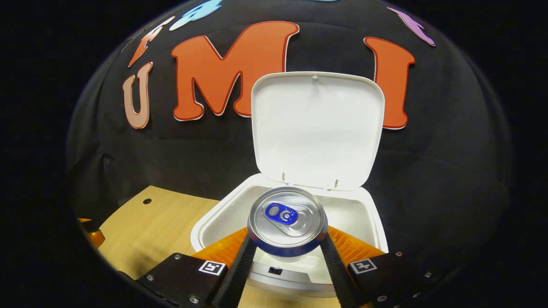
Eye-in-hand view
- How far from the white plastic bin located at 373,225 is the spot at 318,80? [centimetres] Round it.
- Approx. 22 cm
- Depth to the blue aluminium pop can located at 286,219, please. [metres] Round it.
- Approx. 0.10 m
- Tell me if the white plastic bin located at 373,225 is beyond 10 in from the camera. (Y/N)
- N
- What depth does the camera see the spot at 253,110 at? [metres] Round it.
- Approx. 0.22 m
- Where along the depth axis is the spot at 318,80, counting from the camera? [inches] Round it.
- Approx. 7 in
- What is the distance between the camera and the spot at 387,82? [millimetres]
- Approx. 253 mm
